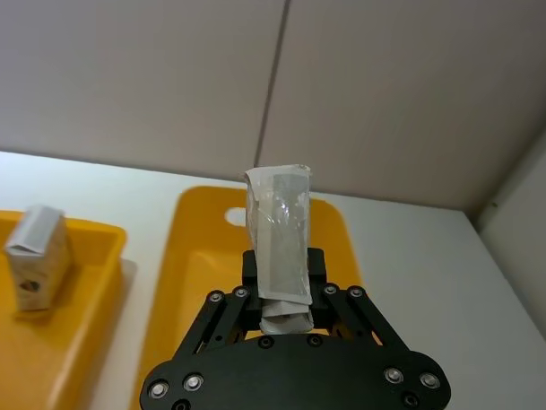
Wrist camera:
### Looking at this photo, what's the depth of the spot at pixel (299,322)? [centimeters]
The image puts the spot at pixel (299,322) at a depth of 14.9 cm.

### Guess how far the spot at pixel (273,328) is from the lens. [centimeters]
The camera sees the spot at pixel (273,328) at a depth of 14.7 cm.

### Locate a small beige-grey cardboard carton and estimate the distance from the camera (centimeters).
(282,222), 15.0 cm

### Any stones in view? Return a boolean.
false

